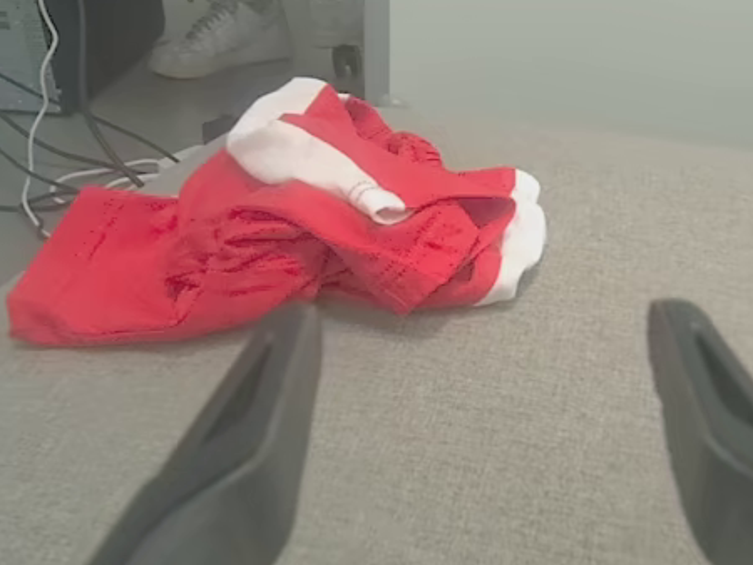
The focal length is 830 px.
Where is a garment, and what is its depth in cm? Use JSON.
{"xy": [323, 208], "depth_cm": 30.5}
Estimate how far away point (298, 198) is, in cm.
30.8
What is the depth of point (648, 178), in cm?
44.6
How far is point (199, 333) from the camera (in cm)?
31.1
